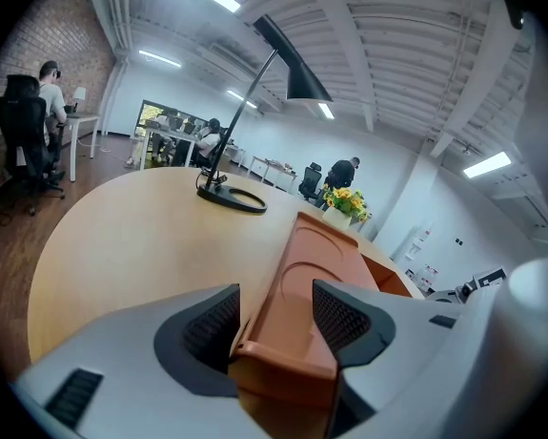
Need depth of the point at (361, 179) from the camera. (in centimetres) I'd estimate 304.1 cm.
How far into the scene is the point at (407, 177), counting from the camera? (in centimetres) Estimated at 242.4 cm.
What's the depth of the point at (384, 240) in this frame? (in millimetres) It's 2824 mm away.
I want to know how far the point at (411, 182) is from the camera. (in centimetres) Close to 230.5 cm.
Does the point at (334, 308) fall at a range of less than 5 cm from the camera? Nope
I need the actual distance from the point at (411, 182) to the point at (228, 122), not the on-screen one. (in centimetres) It comes to 567.4 cm.
